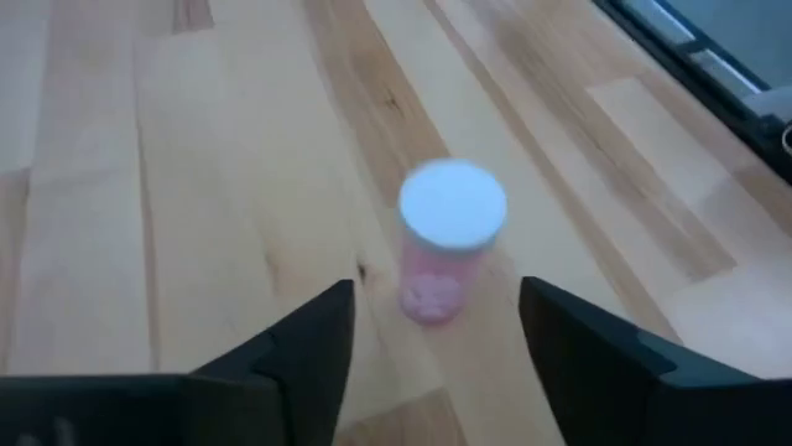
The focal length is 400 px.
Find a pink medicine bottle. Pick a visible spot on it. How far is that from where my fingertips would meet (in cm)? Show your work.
Where the fingertips would meet: at (437, 297), depth ~ 11.0 cm
Pink medicine bottle: at (452, 197), depth ~ 10.0 cm
Ahead = object depth - fingertip depth = 10.0 - 11.0 = -1.0 cm
Right of the fingertips ~ 0.3 cm
Down from the fingertips ~ -2.6 cm
Total distance = sqrt(ahead**2 + right**2 + down**2) = sqrt((-1.0)**2 + 0.3**2 + (-2.6)**2) = 2.8 cm
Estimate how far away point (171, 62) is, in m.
0.214
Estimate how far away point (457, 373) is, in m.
0.136
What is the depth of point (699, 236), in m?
0.169
